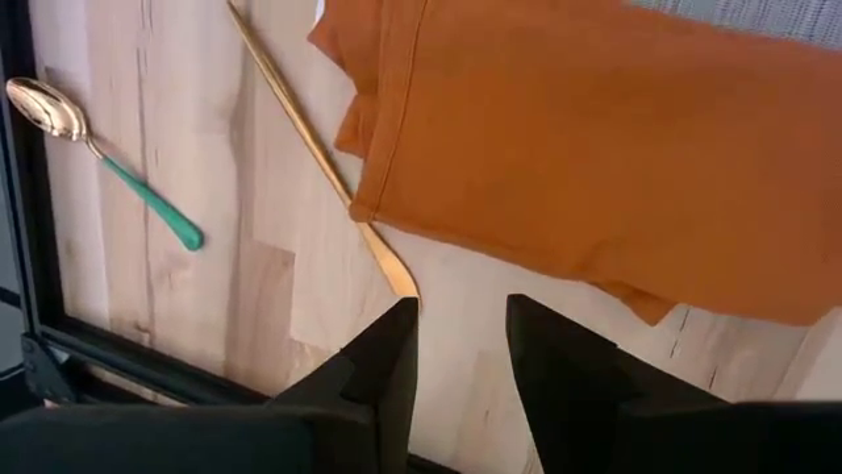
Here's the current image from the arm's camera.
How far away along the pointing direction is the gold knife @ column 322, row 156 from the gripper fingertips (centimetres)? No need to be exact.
Approx. 16 centimetres.
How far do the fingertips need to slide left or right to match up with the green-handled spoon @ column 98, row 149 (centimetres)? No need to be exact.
Left by 25 centimetres.
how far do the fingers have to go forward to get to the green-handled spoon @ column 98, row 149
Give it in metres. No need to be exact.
Approx. 0.22 metres.
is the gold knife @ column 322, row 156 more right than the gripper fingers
No.
